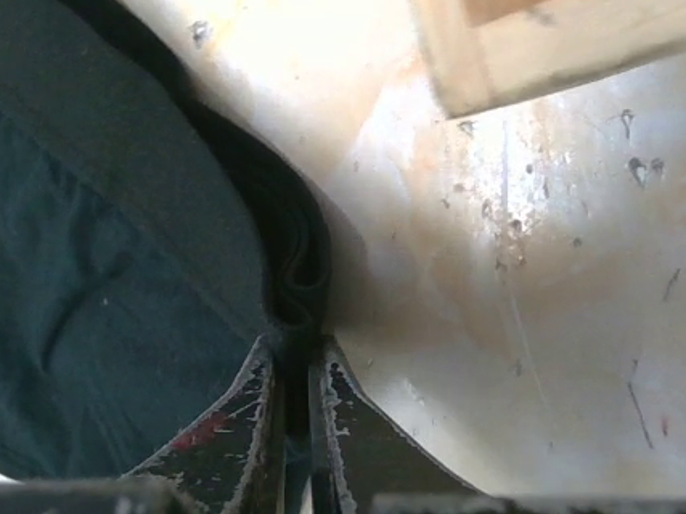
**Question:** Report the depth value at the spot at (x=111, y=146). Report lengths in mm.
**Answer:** The spot at (x=111, y=146) appears at a camera distance of 165 millimetres.

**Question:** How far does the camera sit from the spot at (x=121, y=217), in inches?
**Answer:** The depth of the spot at (x=121, y=217) is 7.0 inches.

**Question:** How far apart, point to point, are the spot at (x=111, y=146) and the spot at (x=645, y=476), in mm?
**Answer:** As the crow flies, the spot at (x=111, y=146) to the spot at (x=645, y=476) is 132 millimetres.

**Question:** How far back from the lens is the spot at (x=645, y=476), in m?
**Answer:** Seen from the camera, the spot at (x=645, y=476) lies at a depth of 0.115 metres.

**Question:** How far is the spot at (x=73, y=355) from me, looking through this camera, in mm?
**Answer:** The spot at (x=73, y=355) lies at roughly 212 millimetres from the camera.

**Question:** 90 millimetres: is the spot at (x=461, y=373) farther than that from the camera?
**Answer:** Yes.

